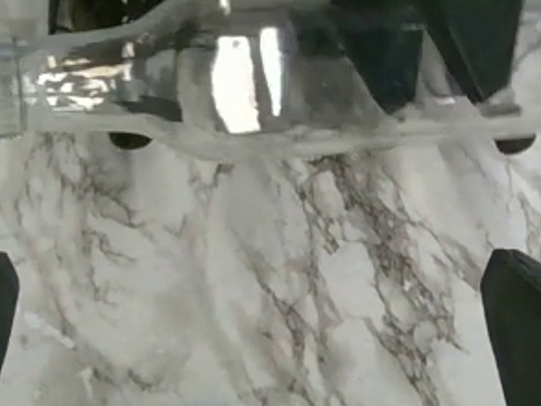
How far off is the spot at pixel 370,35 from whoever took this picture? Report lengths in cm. Its depth is about 23.6 centimeters.
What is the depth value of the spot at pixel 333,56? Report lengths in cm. The camera is 23.4 centimeters from the spot at pixel 333,56.
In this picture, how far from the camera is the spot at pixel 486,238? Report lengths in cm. It's about 59.5 centimeters away.
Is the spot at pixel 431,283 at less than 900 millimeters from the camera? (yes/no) yes
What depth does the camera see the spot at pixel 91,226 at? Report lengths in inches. It's about 19.3 inches away.
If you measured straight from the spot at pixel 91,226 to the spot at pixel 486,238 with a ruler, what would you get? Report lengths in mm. Roughly 289 millimeters in a straight line.
